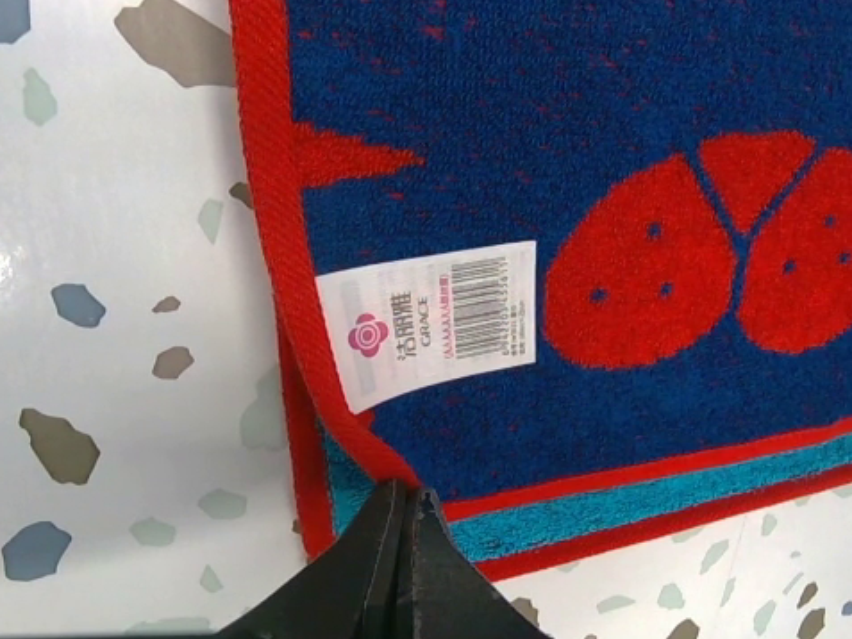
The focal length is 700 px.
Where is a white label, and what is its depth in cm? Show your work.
Pixel: (429, 320)
Endpoints: (331, 345), (534, 304)
Size in the image = √((534 − 331)² + (345 − 304)²) = 207 px
Physical size ≈ 4.8 cm
Depth = focal length × physical size / size in the image = 700 × 4.8 / 207 = 16.2 cm
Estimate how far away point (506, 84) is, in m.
0.140
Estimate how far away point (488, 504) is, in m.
0.184
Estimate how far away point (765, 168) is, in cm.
17.0
